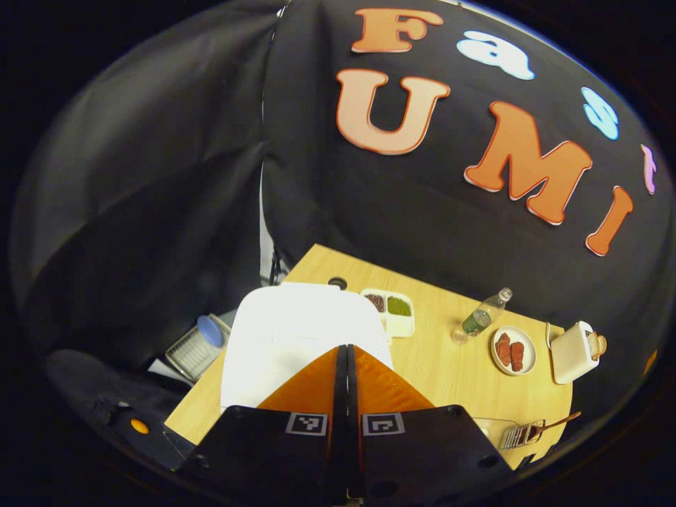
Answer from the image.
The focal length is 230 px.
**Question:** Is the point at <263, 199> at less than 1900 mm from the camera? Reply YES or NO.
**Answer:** YES

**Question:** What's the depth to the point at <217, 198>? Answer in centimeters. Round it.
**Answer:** 70 cm

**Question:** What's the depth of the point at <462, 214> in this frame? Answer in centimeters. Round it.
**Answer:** 59 cm

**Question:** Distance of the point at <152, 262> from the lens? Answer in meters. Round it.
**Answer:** 0.51 m

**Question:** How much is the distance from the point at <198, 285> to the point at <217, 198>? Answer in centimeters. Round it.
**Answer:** 41 cm

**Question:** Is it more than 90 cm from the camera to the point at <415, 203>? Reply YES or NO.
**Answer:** NO

